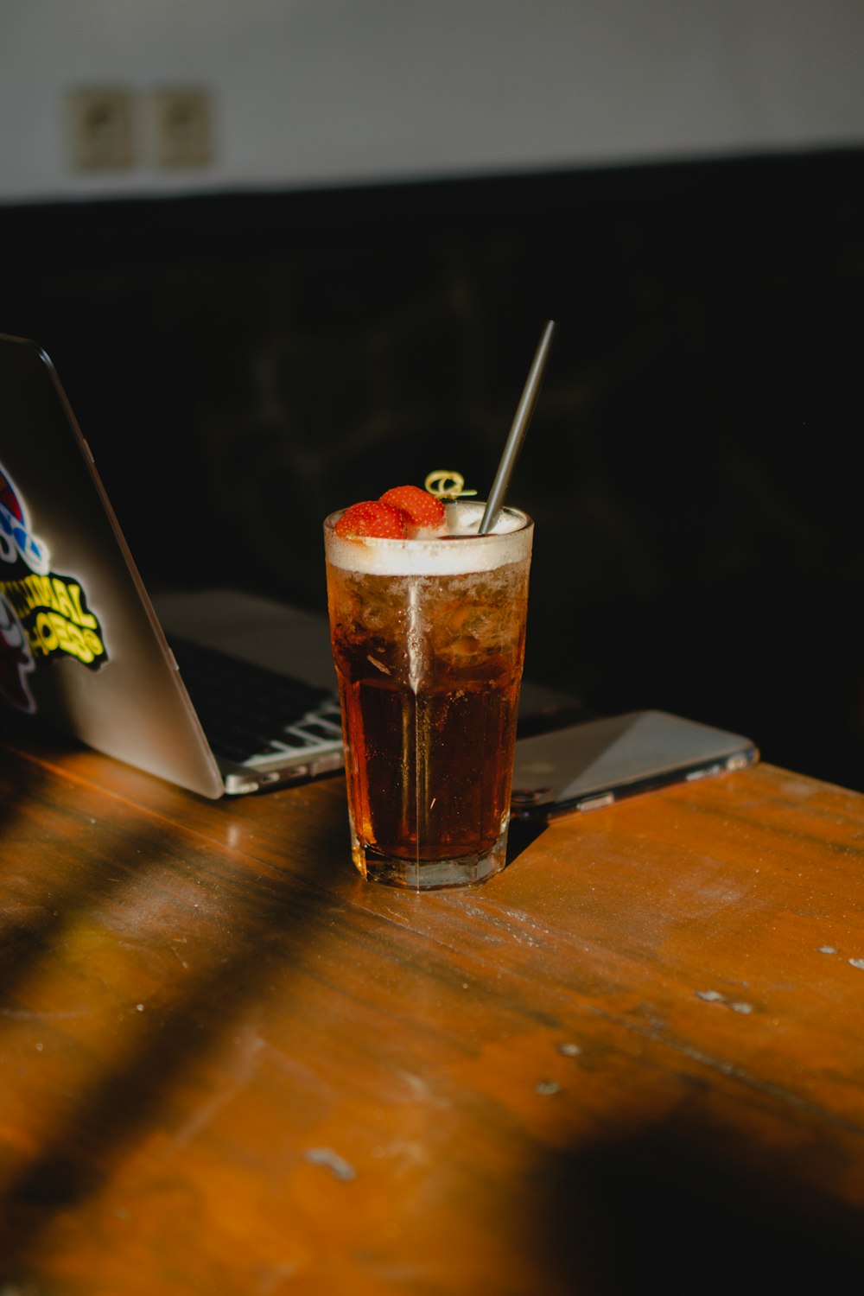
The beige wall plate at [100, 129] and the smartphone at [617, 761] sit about 1503 millimetres from each other.
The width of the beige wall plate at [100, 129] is 93 millimetres.
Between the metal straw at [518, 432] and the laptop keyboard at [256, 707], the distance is 237 millimetres.
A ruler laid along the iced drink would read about 149 millimetres.
